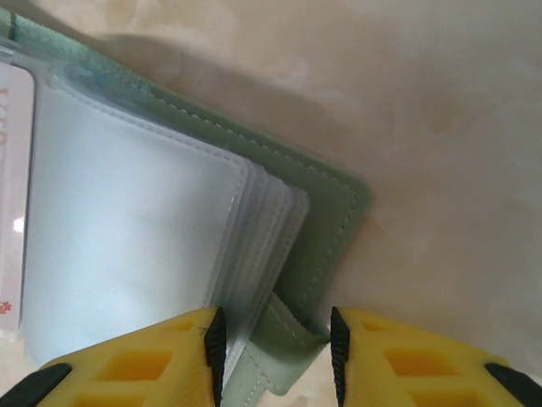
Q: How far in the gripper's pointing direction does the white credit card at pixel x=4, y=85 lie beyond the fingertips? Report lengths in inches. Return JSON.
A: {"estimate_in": 0.9}
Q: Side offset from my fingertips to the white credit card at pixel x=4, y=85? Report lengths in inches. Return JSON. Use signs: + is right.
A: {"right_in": -2.7}
